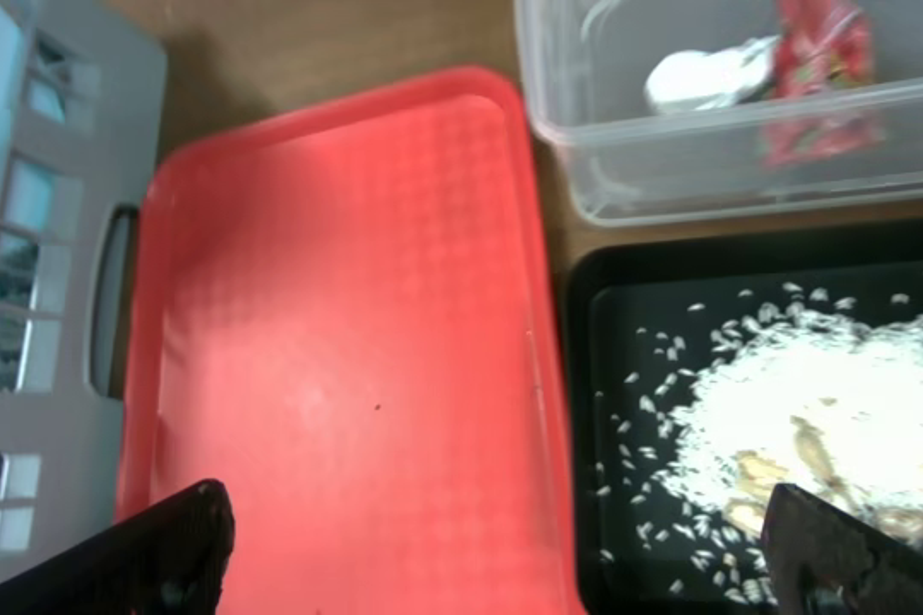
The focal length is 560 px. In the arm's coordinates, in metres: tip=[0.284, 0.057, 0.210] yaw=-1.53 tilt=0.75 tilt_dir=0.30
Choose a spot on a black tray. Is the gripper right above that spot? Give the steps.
Black tray: pixel (614, 427)
Spot straight below the gripper: (592, 485)
Offset right in the picture ≈ 0.012 m
Offset up in the picture ≈ 0.030 m
Picture right, in the arm's axes = (cos(yaw), sin(yaw)) = (cos(-1.53), sin(-1.53)) = (0.041, -0.999)
Picture up, in the arm's axes = (-sin(yaw), cos(yaw)) = (0.999, 0.041)
Move = offset right × picture right + offset up × picture up = 0.012 × (0.041, -0.999) + 0.030 × (0.999, 0.041) = (0.030, -0.011) m
Target = tip + move = (0.284, 0.057) + (0.030, -0.011) = (0.314, 0.046) m
Length of the move = √(0.030² + (-0.011)²) = 0.032 m
Lined up (within 0.02 m)? 0.032 ≥ 0.02, so no
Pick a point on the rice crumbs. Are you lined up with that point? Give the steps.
Rice crumbs: pixel (828, 402)
Spot straight below the gripper: (592, 485)
Offset right in the picture ≈ 0.120 m
Offset up in the picture ≈ 0.040 m
Picture right, in the arm's axes = (cos(yaw), sin(yaw)) = (cos(-1.53), sin(-1.53)) = (0.041, -0.999)
Picture up, in the arm's axes = (-sin(yaw), cos(yaw)) = (0.999, 0.041)
Move = offset right × picture right + offset up × picture up = 0.120 × (0.041, -0.999) + 0.040 × (0.999, 0.041) = (0.045, -0.118) m
Target = tip + move = (0.284, 0.057) + (0.045, -0.118) = (0.329, -0.061) m
Length of the move = √(0.045² + (-0.118)²) = 0.126 m
Lined up (within 0.02 m)? 0.126 ≥ 0.02, so no
